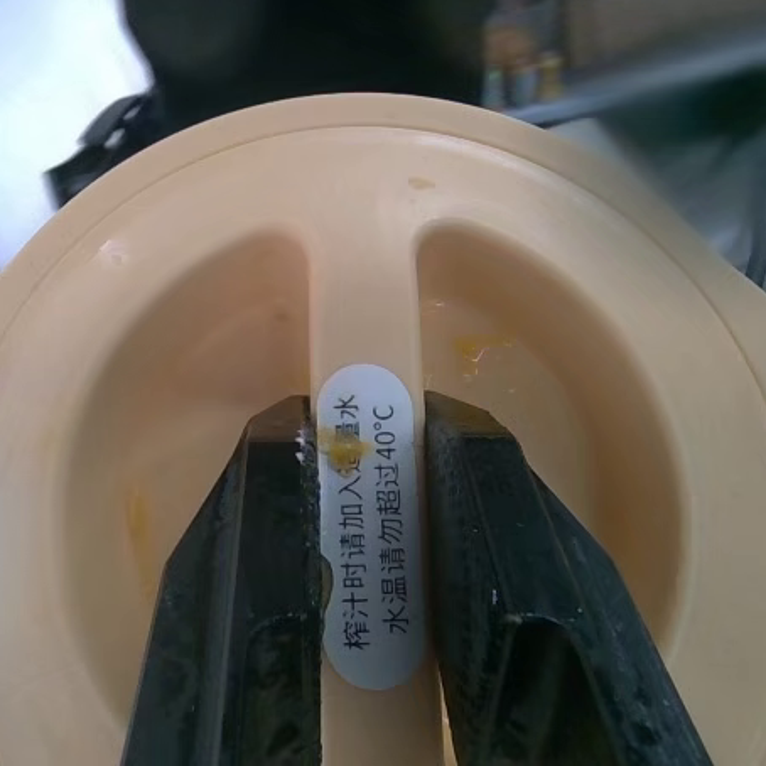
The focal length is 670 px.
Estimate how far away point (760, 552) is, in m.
0.09
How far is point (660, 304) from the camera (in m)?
0.10
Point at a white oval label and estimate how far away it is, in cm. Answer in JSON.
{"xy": [370, 508], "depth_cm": 8.1}
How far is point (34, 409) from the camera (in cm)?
9.7
